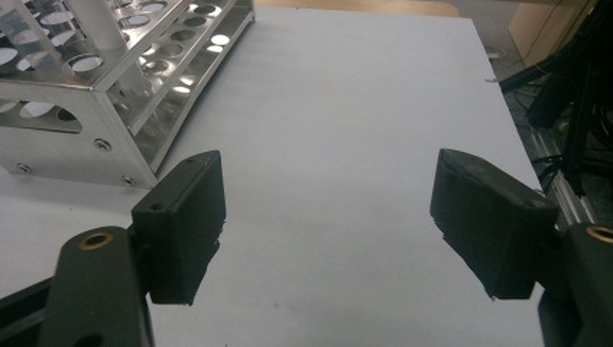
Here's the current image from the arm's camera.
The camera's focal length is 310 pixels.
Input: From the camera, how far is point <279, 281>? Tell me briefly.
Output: From the viewpoint of this photo, point <279, 281> is 154 millimetres away.
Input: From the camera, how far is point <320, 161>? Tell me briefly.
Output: From the viewpoint of this photo, point <320, 161> is 207 millimetres away.
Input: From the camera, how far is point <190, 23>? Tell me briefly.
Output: From the viewpoint of this photo, point <190, 23> is 250 millimetres away.
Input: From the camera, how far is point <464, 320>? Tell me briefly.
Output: From the viewpoint of this photo, point <464, 320> is 141 millimetres away.
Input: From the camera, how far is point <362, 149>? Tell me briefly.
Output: From the viewpoint of this photo, point <362, 149> is 214 millimetres away.
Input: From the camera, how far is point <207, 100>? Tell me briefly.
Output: From the viewpoint of this photo, point <207, 100> is 252 millimetres away.
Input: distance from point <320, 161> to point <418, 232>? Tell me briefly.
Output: Straight-line distance, point <320, 161> to point <418, 232>: 75 millimetres.
